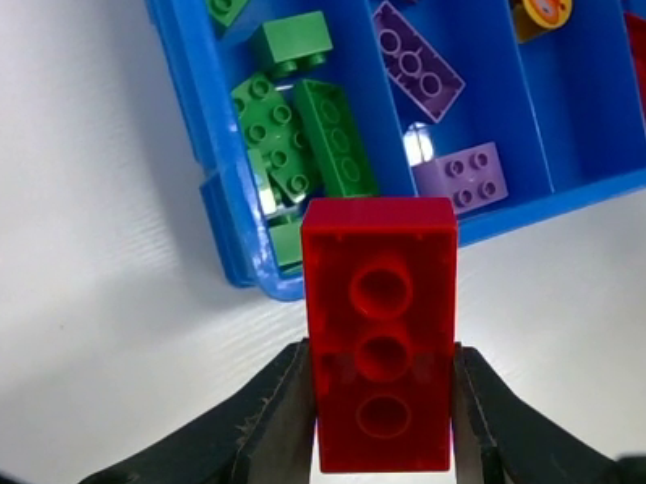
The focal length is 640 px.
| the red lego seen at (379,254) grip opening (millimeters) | 31 |
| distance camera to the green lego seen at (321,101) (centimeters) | 33 |
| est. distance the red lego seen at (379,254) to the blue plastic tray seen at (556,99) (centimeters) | 33 |
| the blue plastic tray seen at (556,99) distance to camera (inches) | 17 |
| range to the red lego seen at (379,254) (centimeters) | 13 |
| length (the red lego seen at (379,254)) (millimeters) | 66 |
